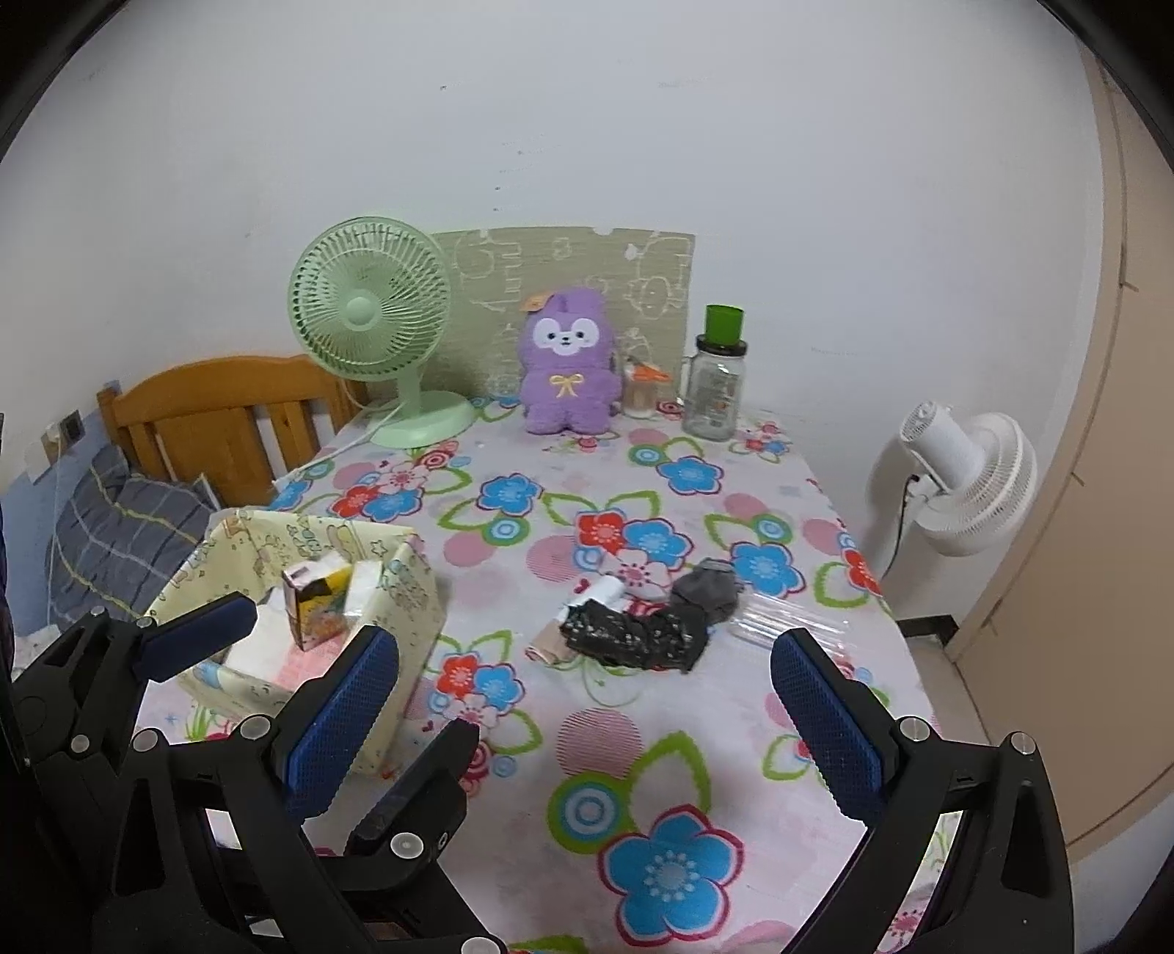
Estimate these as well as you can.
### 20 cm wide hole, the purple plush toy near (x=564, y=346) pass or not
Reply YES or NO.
YES

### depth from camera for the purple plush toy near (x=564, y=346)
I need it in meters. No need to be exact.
0.61 m

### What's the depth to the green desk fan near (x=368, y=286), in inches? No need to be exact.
17 in

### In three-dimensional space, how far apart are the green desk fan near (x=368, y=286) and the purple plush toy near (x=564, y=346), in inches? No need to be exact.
11 in

